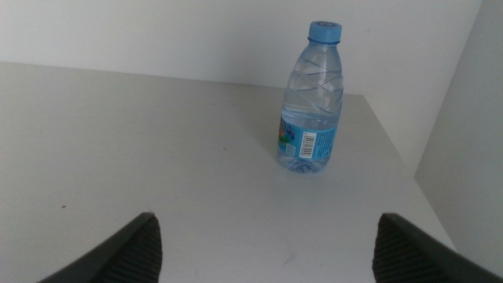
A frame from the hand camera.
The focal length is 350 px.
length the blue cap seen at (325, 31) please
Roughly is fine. Best guess, 31mm.
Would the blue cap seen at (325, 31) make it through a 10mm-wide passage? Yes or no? No
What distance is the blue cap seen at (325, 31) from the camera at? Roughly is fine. 346mm from the camera.
